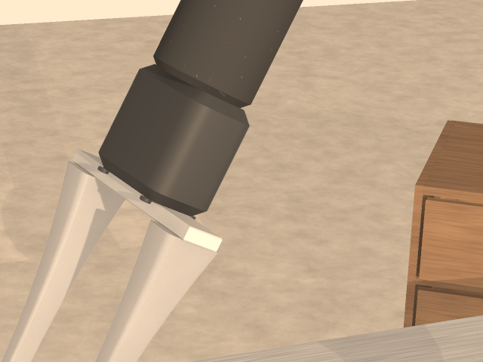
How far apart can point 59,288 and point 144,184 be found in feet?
0.25

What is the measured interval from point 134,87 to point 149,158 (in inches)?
1.44

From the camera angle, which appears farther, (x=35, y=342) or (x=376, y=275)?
(x=376, y=275)

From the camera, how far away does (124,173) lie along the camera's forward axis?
1.921ft

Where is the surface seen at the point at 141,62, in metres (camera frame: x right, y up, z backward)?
(-0.310, 0.368, -4.591)

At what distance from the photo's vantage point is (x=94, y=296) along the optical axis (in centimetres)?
290.2

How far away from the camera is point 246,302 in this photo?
9.521 feet

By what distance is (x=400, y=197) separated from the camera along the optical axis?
11.510 feet

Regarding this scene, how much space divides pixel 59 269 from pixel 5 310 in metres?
2.25

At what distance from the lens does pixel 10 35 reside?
15.921 ft

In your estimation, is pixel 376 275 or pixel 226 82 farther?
pixel 376 275

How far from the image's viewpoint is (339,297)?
2.94 metres

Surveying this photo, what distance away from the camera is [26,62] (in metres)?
4.54

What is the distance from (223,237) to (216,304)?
1.158 ft

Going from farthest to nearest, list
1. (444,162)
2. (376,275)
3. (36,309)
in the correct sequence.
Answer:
(376,275) > (444,162) > (36,309)

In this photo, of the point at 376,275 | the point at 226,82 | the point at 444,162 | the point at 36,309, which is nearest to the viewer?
the point at 226,82

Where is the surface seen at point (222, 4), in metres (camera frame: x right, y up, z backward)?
(-0.007, 0.068, -0.568)

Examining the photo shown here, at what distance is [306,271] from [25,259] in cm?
58.1

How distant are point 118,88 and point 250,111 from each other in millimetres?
426

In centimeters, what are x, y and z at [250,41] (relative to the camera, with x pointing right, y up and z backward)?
(0.4, 5.4, -57.1)

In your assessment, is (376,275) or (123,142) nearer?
(123,142)

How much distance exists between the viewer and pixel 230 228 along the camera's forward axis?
3280 mm

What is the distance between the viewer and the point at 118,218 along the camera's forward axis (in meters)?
3.31
